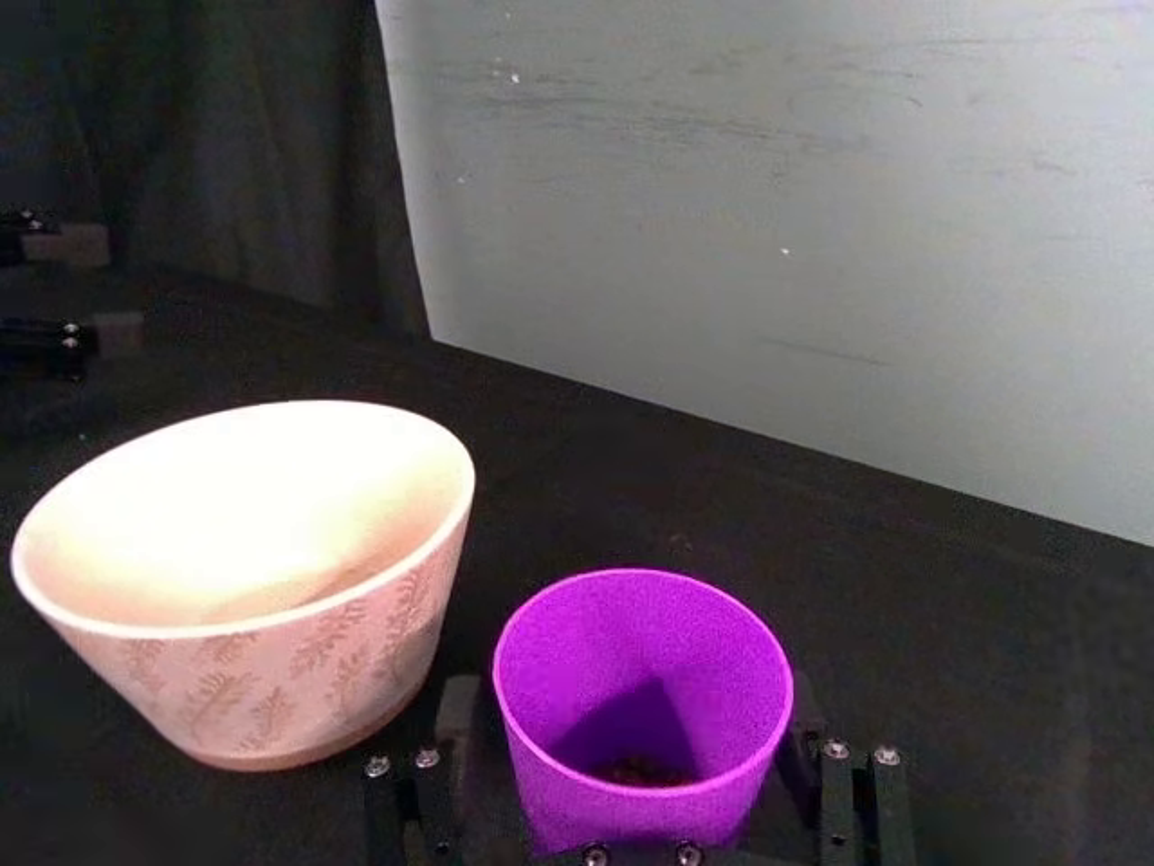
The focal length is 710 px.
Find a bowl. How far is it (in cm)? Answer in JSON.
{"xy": [255, 543], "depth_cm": 28.0}
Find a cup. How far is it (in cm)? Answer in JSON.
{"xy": [641, 693], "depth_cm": 16.4}
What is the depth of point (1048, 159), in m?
0.536
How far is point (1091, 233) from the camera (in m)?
0.538
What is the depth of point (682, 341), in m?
0.772
